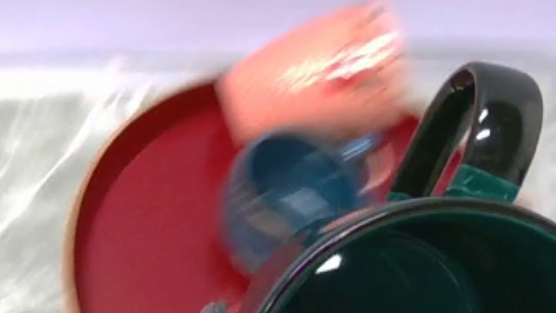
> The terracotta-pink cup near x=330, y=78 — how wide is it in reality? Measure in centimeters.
about 7.2 cm
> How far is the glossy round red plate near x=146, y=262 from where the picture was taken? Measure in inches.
about 15.4 in
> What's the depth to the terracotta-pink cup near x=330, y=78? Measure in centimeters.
about 38.9 cm
